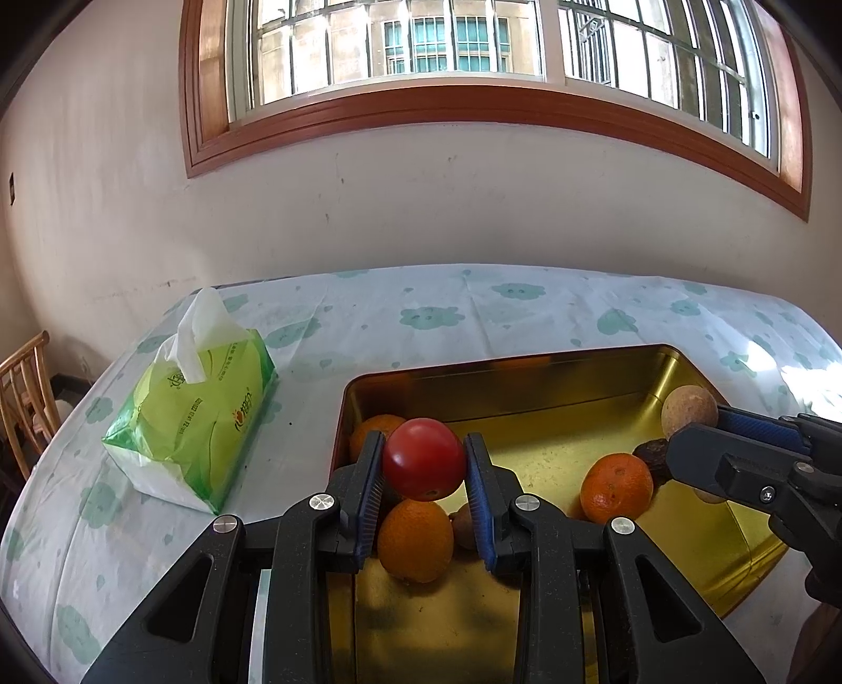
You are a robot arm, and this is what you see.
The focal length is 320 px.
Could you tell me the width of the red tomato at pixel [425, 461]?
Somewhere near 28 millimeters.
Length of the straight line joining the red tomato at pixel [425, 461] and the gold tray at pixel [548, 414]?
Looks like 143 millimeters.
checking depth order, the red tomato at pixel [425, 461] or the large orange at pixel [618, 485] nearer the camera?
It looks like the red tomato is nearer.
